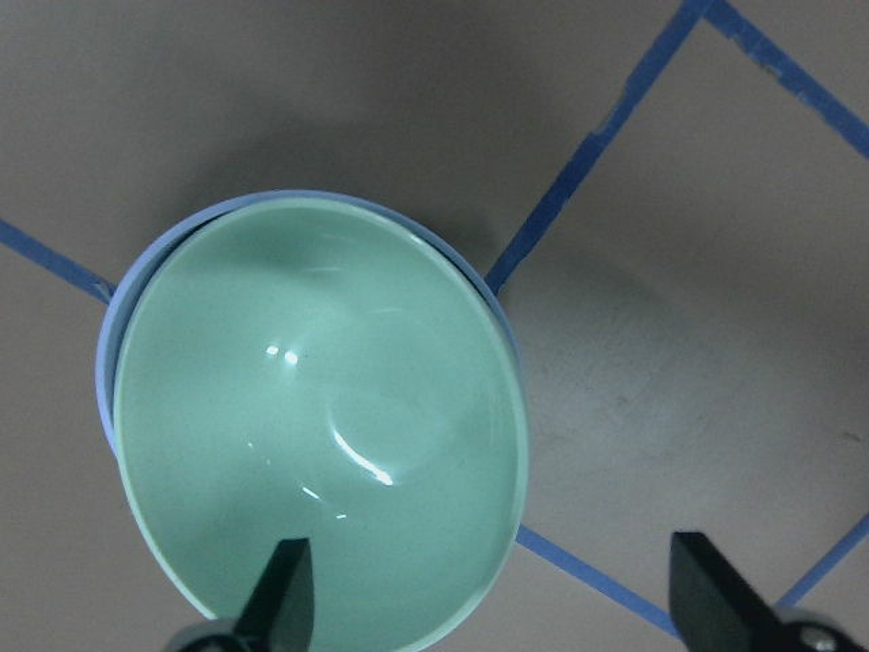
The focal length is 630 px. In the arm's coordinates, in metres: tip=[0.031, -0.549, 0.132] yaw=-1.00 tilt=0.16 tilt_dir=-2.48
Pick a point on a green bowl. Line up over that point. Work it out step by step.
Green bowl: pixel (318, 386)
Where the gripper would land: (466, 405)
Offset right in the picture: about -0.065 m
Offset up in the picture: about -0.002 m
Picture right, in the arm's axes = (cos(yaw), sin(yaw)) = (cos(-1.00), sin(-1.00)) = (0.540, -0.841)
Picture up, in the arm's axes = (-sin(yaw), cos(yaw)) = (0.841, 0.540)
Move = offset right * picture right + offset up * picture up = -0.065 * (0.540, -0.841) + (-0.002) * (0.841, 0.540) = (-0.037, 0.054) m
Target = tip + move = (0.031, -0.549) + (-0.037, 0.054) = (-0.006, -0.495) m
Distance to move = sqrt((-0.037)^2 + 0.054^2) = 0.065 m
Lined up before moving (within 0.02 m)? 0.065 >= 0.02, so no
